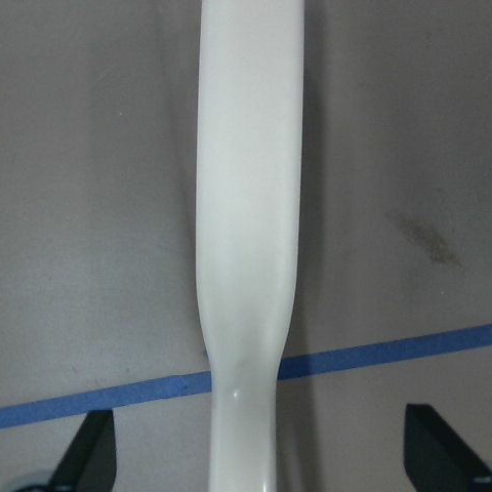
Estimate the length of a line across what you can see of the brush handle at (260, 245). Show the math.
Physical size ≈ 3.8 cm
Edge pixels: (196, 244), (297, 246)
Apparent size = √((297 − 196)² + (246 − 244)²) = 101 px
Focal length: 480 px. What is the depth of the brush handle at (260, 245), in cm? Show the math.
Distance = focal length × physical size / apparent size = 480 × 3.8 / 101 = 18.1 cm
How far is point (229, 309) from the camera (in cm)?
17.0
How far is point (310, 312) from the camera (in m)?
0.23
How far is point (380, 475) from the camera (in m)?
0.23
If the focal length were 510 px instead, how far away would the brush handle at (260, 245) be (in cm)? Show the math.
Distance = focal length × physical size / apparent size = 510 × 3.8 / 101 = 19.2 cm
